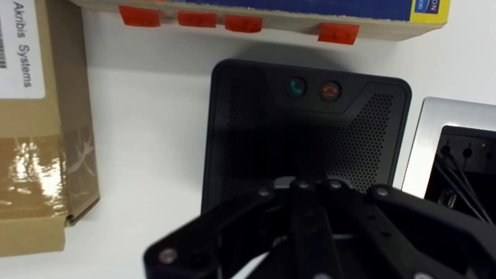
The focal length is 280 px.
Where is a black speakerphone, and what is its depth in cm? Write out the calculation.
Location: (298, 124)
Opposite edges: (206, 135), (399, 151)
Apparent size = √((399 − 206)² + (151 − 135)²) = 194 px
Real size ≈ 11.6 cm
Distance = focal length × real size / apparent size = 280 × 11.6 / 194 = 16.7 cm
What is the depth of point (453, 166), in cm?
26.6
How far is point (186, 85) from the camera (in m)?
0.227
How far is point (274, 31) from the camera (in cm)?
22.0
